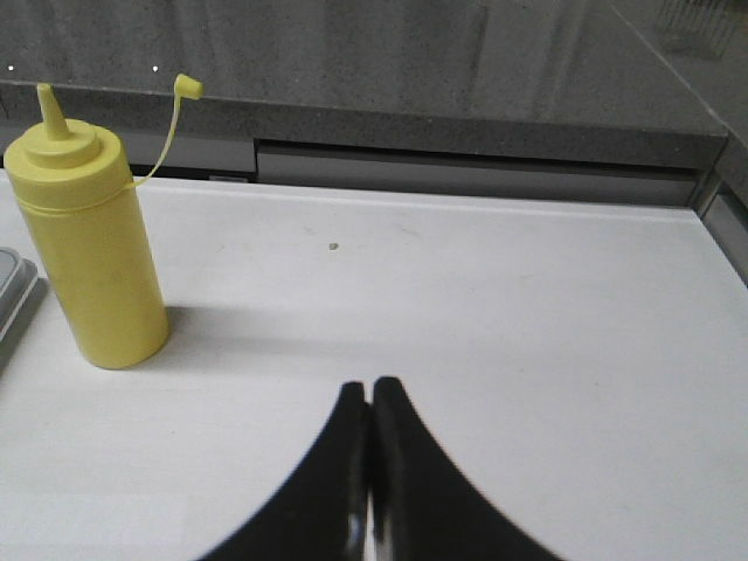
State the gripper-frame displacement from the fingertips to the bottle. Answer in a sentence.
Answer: Head 0.165 meters left, 0.012 meters up and 0.207 meters forward.
